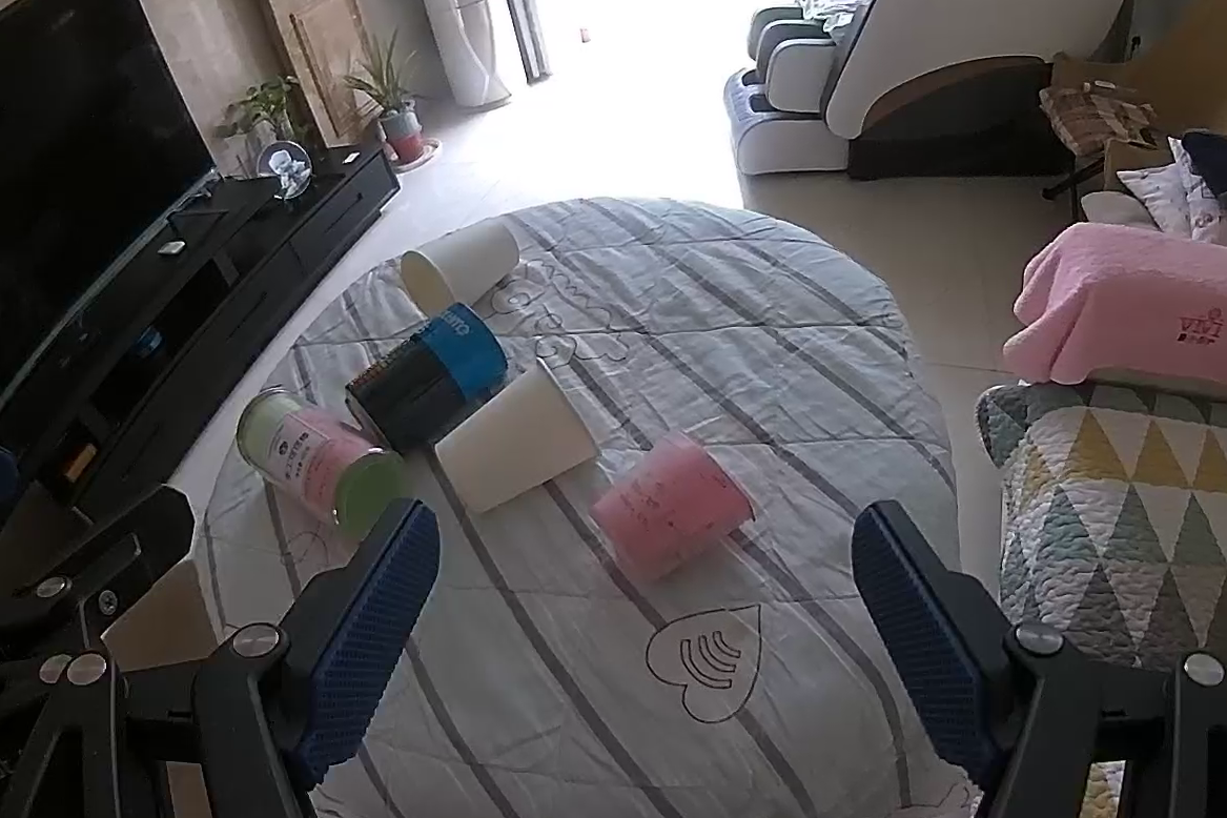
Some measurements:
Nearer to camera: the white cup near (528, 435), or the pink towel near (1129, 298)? white cup
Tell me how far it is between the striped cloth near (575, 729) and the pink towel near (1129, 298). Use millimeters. 804
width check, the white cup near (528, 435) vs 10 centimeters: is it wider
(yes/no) No.
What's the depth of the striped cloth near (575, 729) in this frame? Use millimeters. 292
